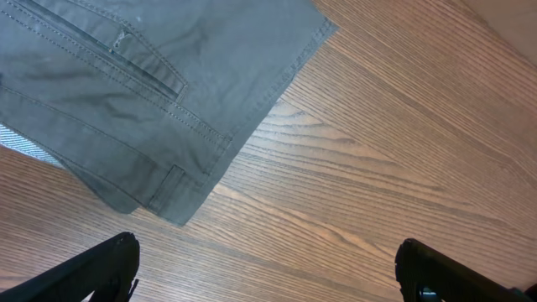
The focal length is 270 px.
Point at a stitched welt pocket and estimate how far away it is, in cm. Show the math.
Pixel: (105, 45)
Edge pixels: (83, 60), (108, 19)
Span in pixels = sqrt((108 - 83)^2 + (60 - 19)^2) = 48 px
Actual span ≈ 3.9 cm
Distance from the camera = focal length * actual span / span in pixels = 270 * 3.9 / 48 = 21.9 cm
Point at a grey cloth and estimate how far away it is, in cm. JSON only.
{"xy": [146, 80], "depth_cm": 22.9}
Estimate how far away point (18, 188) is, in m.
0.264
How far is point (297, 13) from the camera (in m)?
0.246
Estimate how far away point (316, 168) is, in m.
0.358
